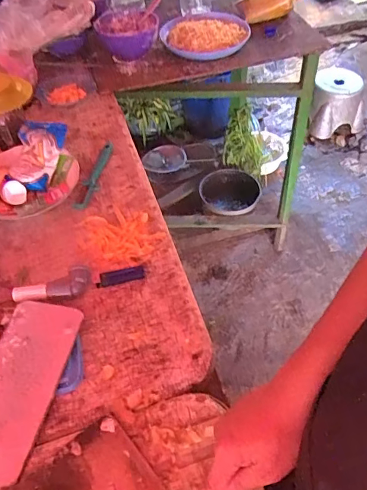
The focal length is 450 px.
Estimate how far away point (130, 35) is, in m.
1.064
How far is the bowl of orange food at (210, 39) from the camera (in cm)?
113.4
